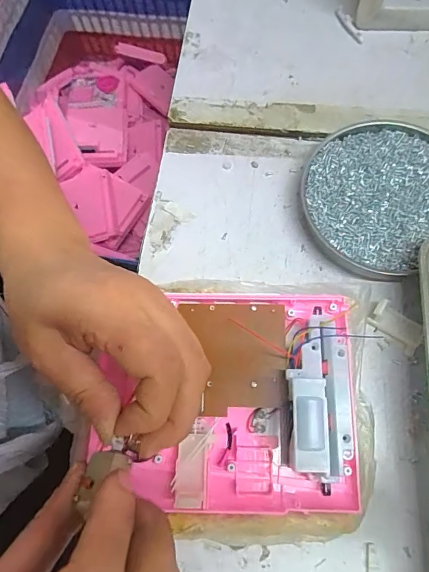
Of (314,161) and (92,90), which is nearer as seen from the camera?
(314,161)

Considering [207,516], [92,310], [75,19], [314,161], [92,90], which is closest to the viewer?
[92,310]

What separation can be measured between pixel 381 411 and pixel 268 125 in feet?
0.847

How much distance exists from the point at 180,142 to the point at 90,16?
99.7 cm

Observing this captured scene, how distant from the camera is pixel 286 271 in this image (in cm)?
33.1

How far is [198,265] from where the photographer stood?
1.103 ft

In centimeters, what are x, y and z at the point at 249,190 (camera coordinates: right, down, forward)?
(3.1, -8.3, 35.6)

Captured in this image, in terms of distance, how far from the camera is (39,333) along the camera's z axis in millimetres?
200

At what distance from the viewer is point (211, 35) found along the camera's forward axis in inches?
16.23

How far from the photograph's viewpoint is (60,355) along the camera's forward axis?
0.200 metres

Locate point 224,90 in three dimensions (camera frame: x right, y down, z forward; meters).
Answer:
(0.010, -0.180, 0.381)

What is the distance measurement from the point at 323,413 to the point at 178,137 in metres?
0.275

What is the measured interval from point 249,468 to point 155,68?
1.079m

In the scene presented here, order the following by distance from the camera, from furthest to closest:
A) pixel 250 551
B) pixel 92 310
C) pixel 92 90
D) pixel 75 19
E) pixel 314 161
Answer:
pixel 75 19 > pixel 92 90 > pixel 314 161 > pixel 250 551 > pixel 92 310

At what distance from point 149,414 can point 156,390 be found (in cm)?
1.1

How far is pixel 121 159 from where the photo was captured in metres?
0.868

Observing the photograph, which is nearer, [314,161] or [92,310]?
[92,310]

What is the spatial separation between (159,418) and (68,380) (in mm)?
49

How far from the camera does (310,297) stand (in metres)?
0.275

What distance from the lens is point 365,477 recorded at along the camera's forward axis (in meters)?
0.254

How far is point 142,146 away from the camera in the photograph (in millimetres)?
892

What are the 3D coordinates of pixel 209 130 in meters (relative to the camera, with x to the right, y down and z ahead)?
(-0.004, -0.142, 0.378)

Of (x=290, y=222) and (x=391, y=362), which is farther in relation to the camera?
(x=290, y=222)
